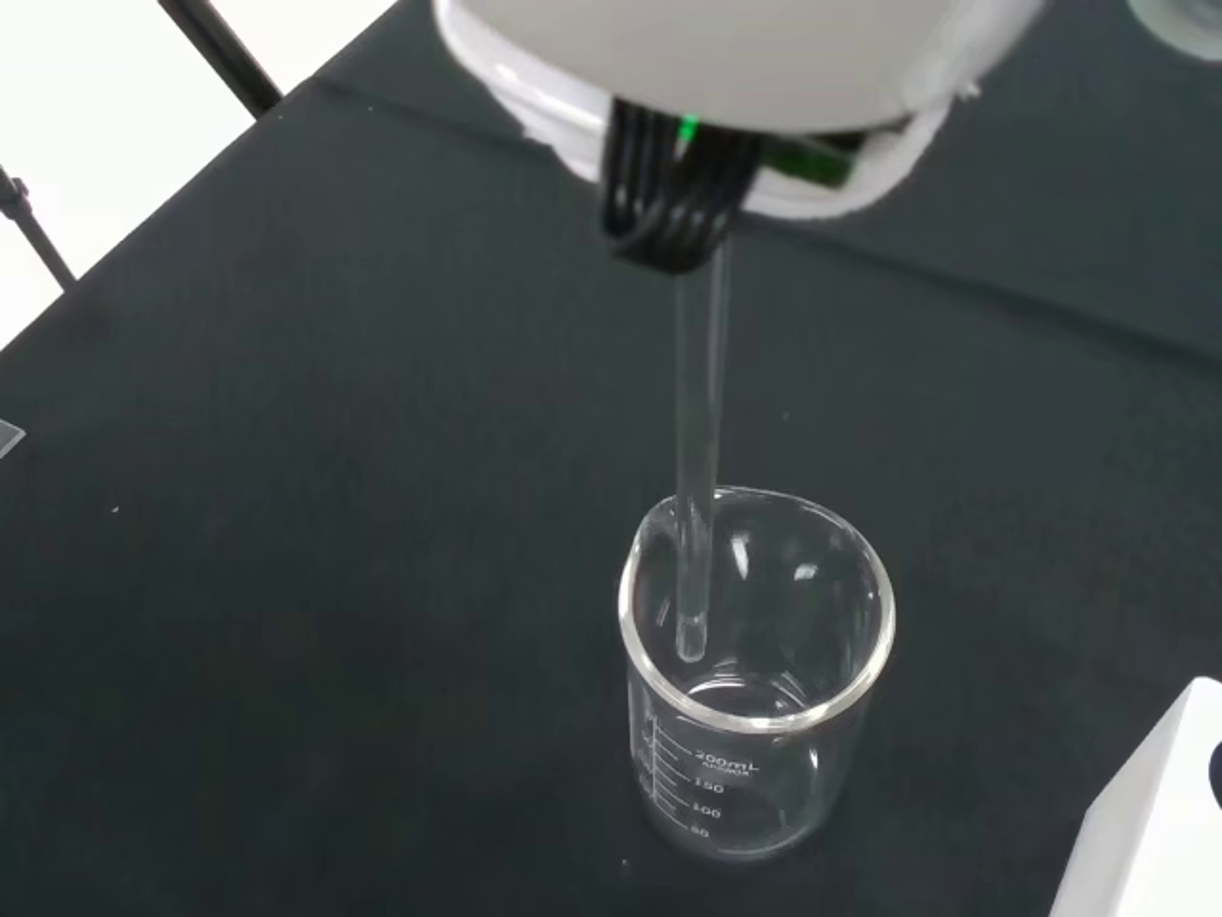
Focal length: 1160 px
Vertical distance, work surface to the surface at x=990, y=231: 0 cm.
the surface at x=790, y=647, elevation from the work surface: 4 cm.
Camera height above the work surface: 35 cm.
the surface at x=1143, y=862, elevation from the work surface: 9 cm.
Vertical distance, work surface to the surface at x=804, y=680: 3 cm.
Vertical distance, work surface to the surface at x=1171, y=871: 9 cm.
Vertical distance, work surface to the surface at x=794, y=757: 7 cm.
